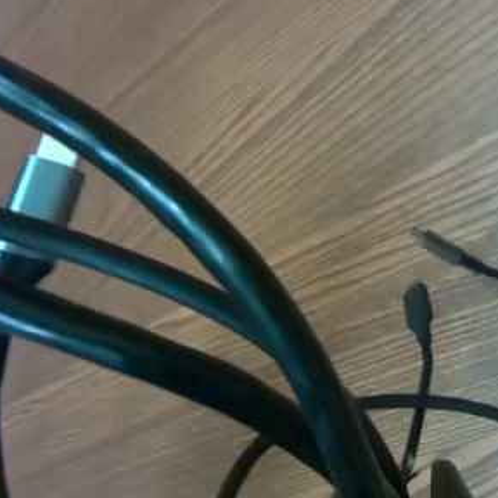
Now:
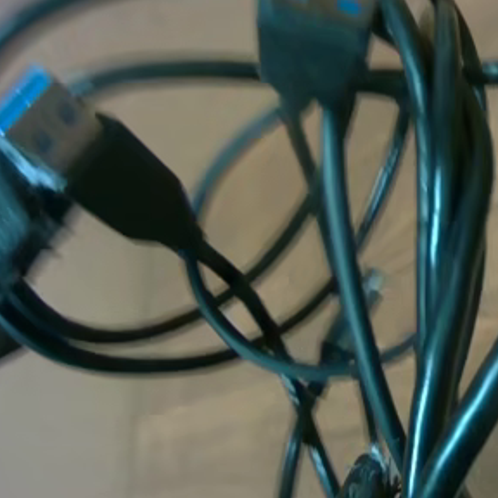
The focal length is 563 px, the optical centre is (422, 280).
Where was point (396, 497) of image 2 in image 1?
on the gripper
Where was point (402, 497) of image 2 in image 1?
on the gripper
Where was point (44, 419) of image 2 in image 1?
out of view
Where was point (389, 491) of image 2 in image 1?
on the gripper
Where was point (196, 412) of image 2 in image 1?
out of view
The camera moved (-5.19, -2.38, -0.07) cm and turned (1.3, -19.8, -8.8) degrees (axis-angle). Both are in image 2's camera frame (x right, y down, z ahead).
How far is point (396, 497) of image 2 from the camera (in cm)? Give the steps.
In image 1: it moves with the camera, so can't triangulate
Depth ≈ 7.7 cm
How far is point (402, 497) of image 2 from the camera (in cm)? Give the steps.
In image 1: it moves with the camera, so can't triangulate
Depth ≈ 7.4 cm
